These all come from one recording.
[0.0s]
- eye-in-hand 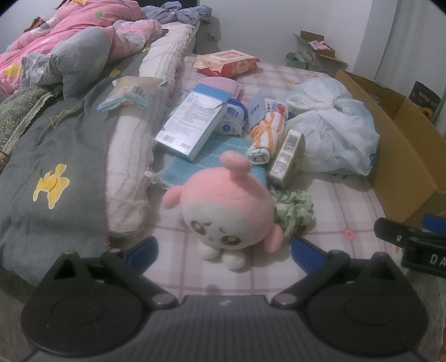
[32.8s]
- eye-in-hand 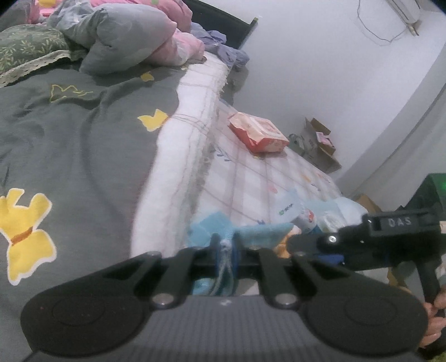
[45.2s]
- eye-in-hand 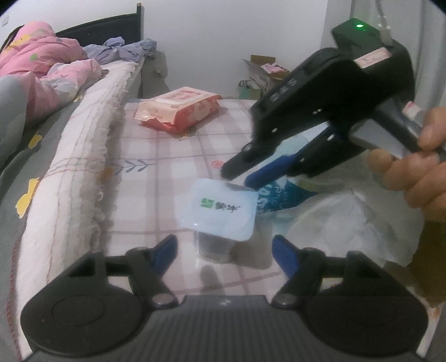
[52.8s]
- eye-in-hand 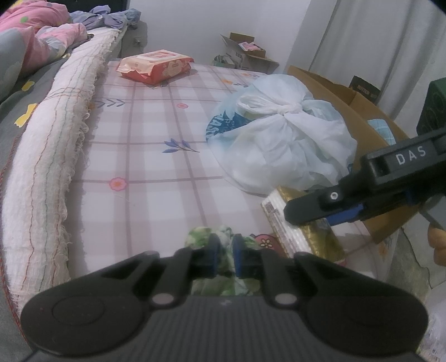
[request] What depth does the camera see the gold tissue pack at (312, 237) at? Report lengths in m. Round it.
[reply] 0.13 m
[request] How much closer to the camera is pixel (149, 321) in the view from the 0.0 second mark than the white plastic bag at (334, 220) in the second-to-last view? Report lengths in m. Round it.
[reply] 0.13 m
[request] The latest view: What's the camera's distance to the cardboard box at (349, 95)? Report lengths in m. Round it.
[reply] 0.50 m
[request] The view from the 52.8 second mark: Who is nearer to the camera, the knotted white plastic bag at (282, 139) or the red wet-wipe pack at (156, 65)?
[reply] the knotted white plastic bag
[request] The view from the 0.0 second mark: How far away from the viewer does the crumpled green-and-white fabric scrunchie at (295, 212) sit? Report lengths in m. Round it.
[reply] 0.23 m
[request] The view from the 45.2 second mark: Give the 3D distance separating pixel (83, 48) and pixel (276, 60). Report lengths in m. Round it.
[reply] 1.81 m
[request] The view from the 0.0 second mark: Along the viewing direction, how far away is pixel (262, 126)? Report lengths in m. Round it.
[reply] 0.30 m
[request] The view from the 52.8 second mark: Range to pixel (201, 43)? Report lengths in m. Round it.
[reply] 1.63 m
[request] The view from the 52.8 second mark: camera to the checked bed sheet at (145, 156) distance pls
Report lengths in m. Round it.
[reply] 0.25 m
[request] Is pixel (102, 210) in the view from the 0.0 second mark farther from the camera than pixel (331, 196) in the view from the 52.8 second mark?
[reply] yes
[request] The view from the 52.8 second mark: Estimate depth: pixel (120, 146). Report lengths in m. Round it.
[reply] 0.25 m
